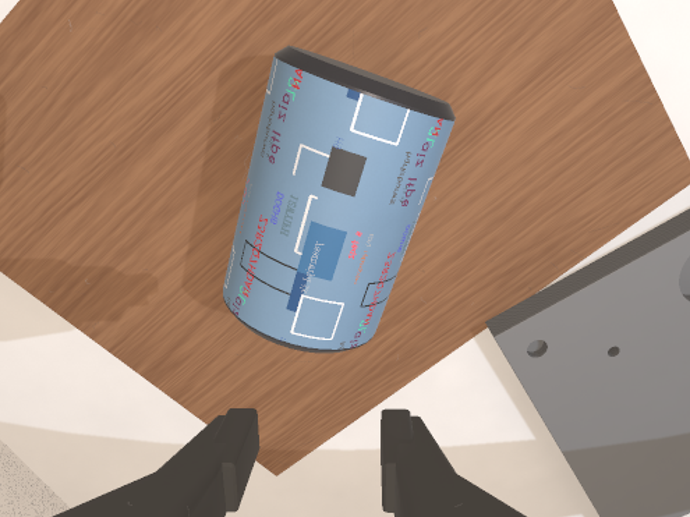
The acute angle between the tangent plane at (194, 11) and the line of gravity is 90 degrees.
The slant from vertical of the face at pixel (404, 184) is 55 degrees.
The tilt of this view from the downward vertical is 22 degrees.
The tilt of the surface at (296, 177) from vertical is 60 degrees.
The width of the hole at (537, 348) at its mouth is 1.2 cm.
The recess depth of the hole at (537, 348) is 0.6 cm.
